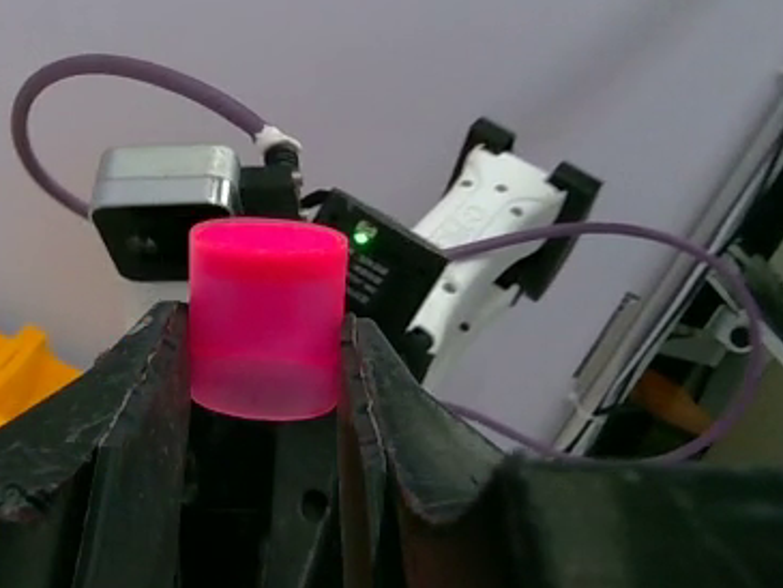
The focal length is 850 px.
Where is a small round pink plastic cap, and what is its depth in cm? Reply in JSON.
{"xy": [267, 280], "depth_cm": 13.4}
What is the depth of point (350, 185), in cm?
79.5
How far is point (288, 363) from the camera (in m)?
0.135
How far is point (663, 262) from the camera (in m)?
0.792
